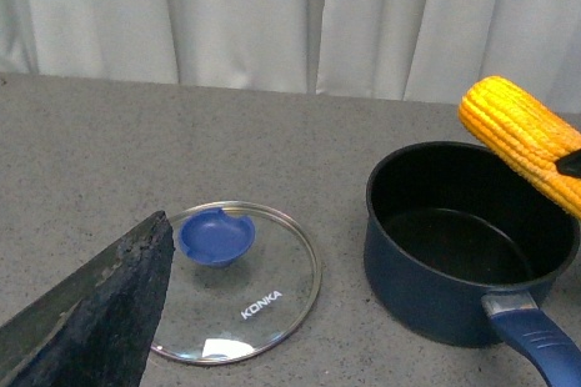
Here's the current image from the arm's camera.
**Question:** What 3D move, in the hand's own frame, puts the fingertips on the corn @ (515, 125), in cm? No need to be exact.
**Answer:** Shift 12 centimeters right, 10 centimeters down and 23 centimeters forward.

